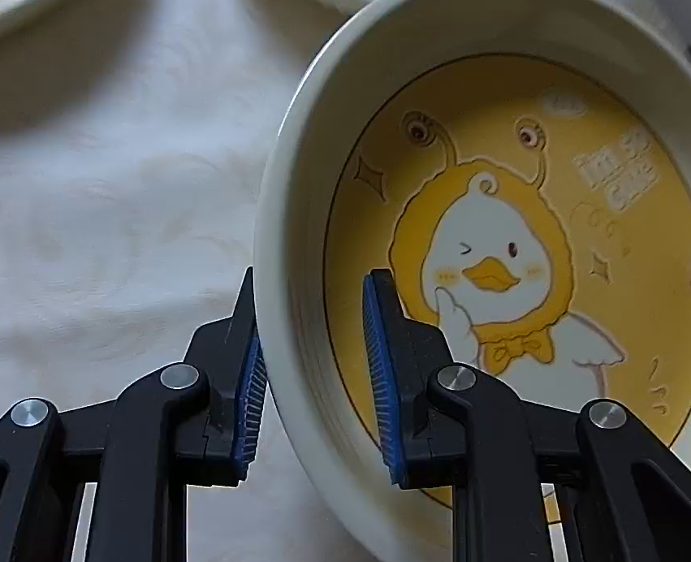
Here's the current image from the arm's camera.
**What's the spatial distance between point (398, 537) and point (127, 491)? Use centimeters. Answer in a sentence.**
I'd say 5.4 cm.

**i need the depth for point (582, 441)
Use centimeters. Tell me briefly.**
Roughly 7.4 cm from the viewpoint.

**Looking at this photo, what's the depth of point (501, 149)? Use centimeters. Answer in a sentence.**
It's roughly 14.9 cm from the lens.

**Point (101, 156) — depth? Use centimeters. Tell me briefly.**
16.0 cm from the camera.

